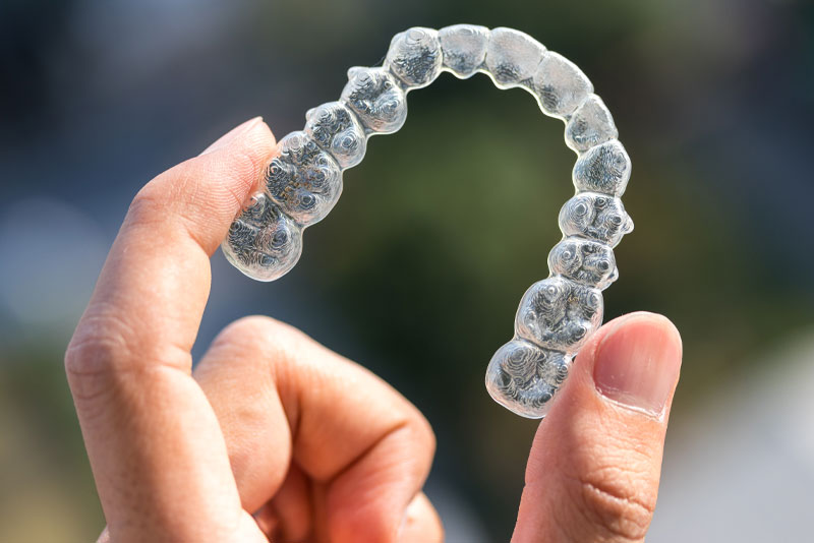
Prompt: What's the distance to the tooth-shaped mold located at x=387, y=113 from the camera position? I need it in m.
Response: 0.166 m

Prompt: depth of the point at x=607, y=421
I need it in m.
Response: 0.141 m

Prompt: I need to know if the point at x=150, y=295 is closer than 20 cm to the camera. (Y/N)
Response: Y

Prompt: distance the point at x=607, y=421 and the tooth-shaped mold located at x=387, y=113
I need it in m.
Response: 0.059 m

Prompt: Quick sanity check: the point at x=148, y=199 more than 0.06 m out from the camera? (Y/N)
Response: Y

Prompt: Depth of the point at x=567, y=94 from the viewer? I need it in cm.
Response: 17.0 cm

